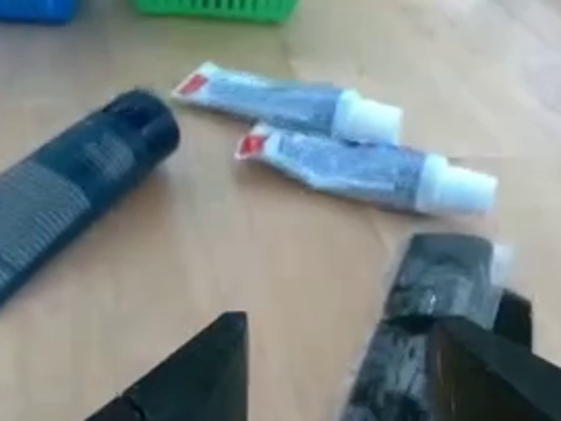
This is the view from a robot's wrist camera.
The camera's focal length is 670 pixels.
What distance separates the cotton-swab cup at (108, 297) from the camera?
not in the image

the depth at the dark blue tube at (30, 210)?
21.1 cm

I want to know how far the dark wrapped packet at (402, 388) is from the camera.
18.7 cm

